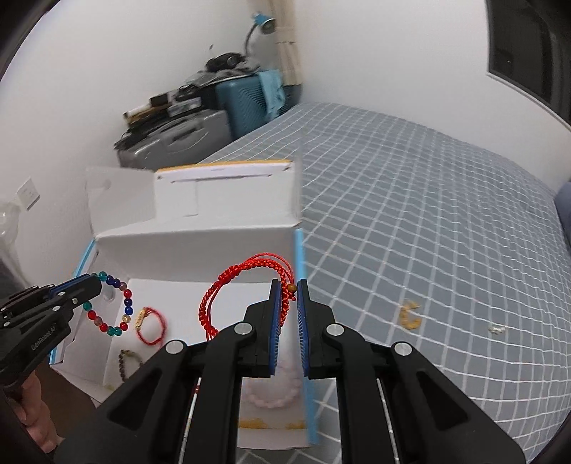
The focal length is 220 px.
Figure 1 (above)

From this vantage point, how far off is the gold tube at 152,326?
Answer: I'd say 0.275 m.
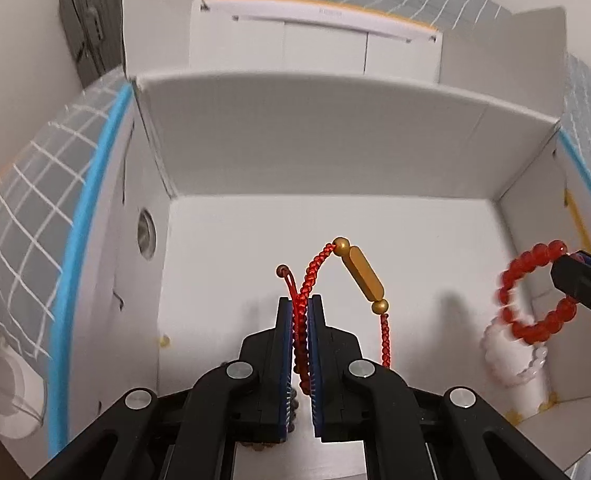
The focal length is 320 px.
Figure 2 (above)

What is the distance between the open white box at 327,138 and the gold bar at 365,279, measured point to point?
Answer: I'd say 0.117 m.
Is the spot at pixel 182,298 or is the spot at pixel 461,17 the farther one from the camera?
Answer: The spot at pixel 461,17 is the more distant one.
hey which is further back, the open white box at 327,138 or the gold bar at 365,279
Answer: That's the open white box.
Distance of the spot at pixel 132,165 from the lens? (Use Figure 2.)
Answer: About 0.166 m.
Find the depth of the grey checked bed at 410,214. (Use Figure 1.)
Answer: 0.465 m, roughly.
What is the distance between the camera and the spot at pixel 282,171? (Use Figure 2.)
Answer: I'd estimate 0.240 m.
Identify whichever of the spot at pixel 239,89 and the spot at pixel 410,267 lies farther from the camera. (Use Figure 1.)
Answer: That's the spot at pixel 239,89.
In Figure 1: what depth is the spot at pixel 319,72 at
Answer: Looks like 0.933 m.
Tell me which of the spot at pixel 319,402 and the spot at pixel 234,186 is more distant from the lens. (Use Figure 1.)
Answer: The spot at pixel 234,186 is the more distant one.
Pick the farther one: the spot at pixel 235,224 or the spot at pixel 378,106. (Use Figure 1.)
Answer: The spot at pixel 378,106.
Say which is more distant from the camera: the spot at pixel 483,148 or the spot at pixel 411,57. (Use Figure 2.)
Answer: The spot at pixel 411,57 is more distant.
